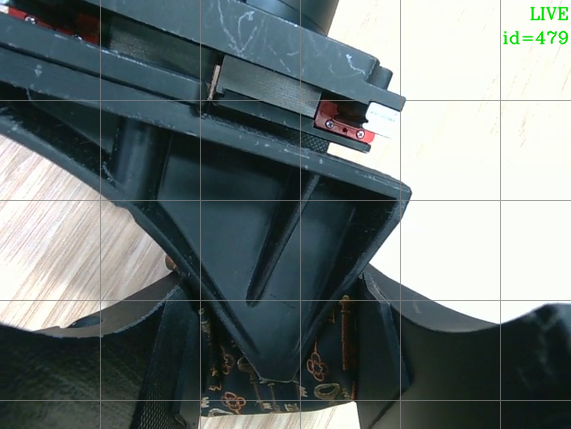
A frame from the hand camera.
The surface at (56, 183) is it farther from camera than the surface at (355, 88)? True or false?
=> True
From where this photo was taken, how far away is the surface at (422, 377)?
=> 6.3 centimeters
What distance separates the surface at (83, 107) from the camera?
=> 7.4 centimeters
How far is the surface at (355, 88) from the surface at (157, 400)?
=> 8.1 centimeters
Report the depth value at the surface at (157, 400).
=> 7.7 centimeters
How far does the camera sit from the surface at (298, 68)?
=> 7.1 centimeters
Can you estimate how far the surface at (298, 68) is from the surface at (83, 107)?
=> 4.7 centimeters
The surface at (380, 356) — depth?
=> 8.9 centimeters
